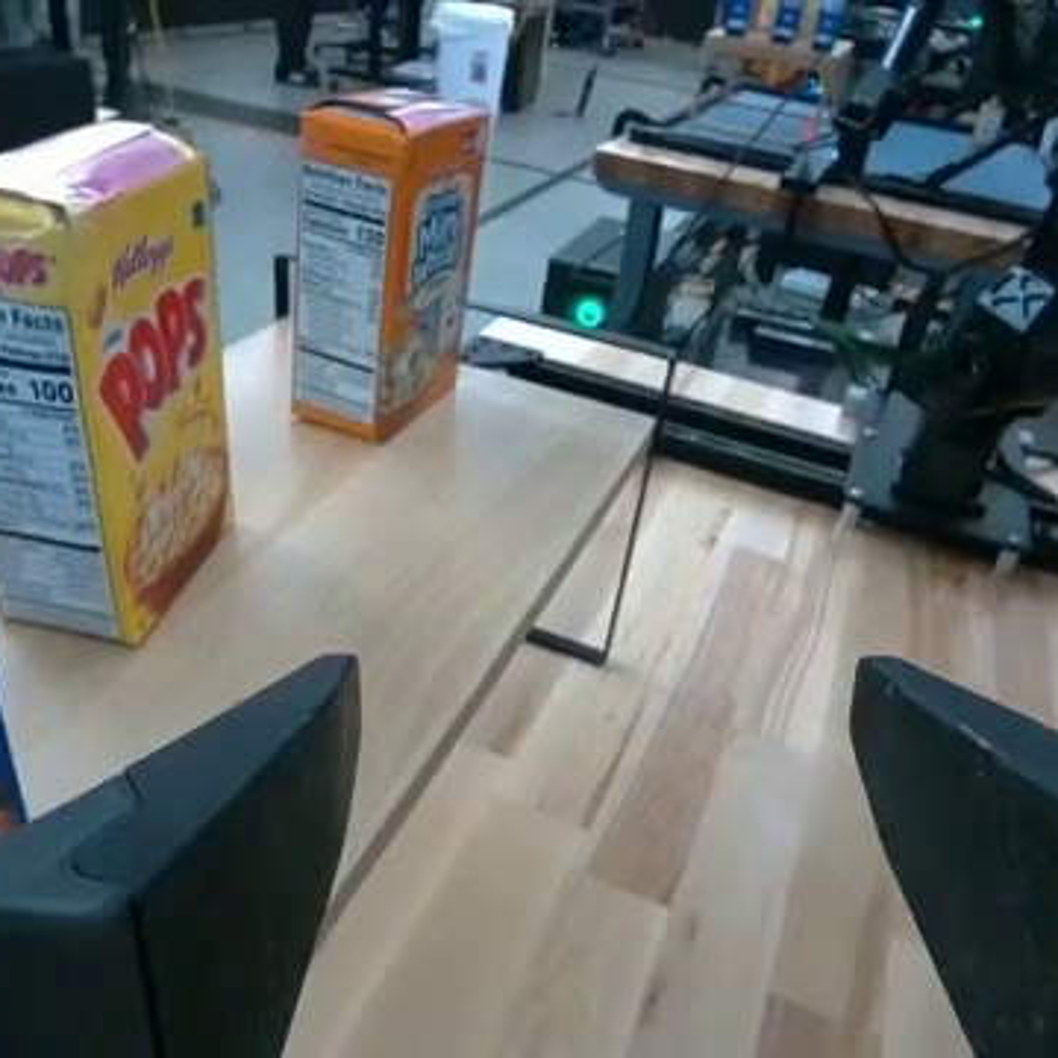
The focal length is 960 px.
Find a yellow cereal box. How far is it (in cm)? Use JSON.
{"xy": [60, 230], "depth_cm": 20.5}
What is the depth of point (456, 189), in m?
0.366
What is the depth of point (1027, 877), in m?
0.075
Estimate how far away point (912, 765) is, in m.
0.093
